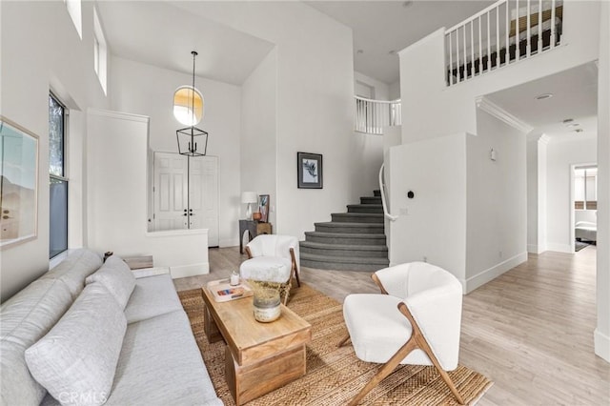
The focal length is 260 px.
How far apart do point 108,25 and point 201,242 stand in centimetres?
433

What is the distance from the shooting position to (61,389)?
1.03 m

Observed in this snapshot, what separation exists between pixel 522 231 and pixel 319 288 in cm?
426

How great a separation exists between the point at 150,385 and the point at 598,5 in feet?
15.7

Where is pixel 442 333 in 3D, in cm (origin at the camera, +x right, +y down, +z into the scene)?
(84, 79, 159)

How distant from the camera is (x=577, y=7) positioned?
107 inches

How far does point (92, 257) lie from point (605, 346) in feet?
14.7

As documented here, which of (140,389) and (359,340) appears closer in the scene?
(140,389)

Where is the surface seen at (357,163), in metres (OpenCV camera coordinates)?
(1.35, -1.01, 6.64)

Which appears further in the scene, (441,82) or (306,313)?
(441,82)

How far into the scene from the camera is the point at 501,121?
167 inches

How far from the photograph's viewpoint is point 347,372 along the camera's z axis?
6.27ft

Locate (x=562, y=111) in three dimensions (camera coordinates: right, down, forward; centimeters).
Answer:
(400, -143, 404)

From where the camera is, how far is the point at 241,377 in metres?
1.60

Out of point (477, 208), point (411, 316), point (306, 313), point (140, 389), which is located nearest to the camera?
point (140, 389)

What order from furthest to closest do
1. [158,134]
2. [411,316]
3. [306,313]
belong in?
[158,134], [306,313], [411,316]

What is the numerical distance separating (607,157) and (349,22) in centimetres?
601

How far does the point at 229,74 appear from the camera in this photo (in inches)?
259

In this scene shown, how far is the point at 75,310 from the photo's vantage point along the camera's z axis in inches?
53.5

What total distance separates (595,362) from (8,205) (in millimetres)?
4285

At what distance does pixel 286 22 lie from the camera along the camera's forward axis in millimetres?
5543

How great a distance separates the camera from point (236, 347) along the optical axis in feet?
5.01

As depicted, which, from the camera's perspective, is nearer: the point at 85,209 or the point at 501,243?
the point at 85,209
